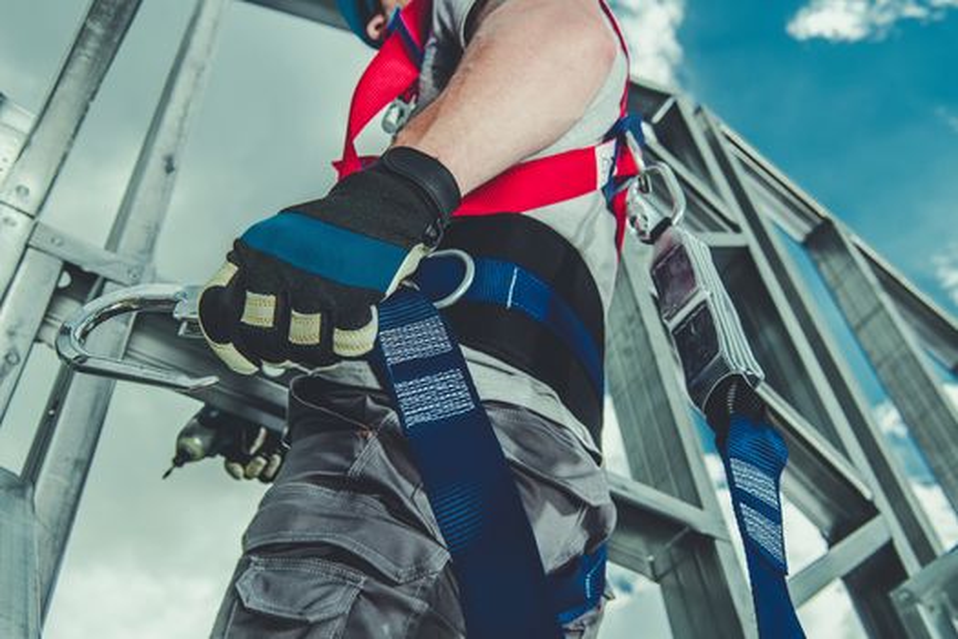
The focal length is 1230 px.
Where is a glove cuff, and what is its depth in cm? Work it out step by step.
Location: (426, 178)
Edges: (391, 148), (458, 207)
Apparent size = √((458 - 391)² + (207 - 148)²) = 89 px
Physical size ≈ 6.7 cm
Depth = focal length · physical size / apparent size = 1230 · 6.7 / 89 = 92.6 cm
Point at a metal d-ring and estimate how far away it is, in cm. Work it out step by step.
Location: (464, 280)
Edges: (449, 305), (458, 249)
Apparent size = √((458 - 449)² + (305 - 249)²) = 57 px
Physical size ≈ 4.6 cm
Depth = focal length · physical size / apparent size = 1230 · 4.6 / 57 = 99.3 cm
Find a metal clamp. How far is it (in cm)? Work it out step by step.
Location: (124, 305)
Edges: (57, 340), (197, 325)
Apparent size = √((197 - 57)² + (340 - 325)²) = 141 px
Physical size ≈ 11.4 cm
Depth = focal length · physical size / apparent size = 1230 · 11.4 / 141 = 99.4 cm
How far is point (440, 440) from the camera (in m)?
0.898
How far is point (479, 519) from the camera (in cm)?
87.4
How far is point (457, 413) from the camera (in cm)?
90.7
